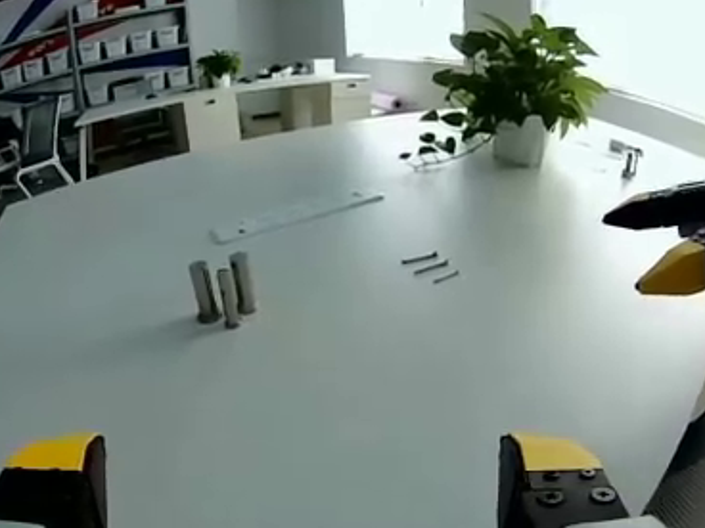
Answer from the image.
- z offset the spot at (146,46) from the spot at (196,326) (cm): 386
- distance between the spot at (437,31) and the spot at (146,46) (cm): 371
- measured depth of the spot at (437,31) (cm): 304
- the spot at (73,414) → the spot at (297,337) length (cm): 23
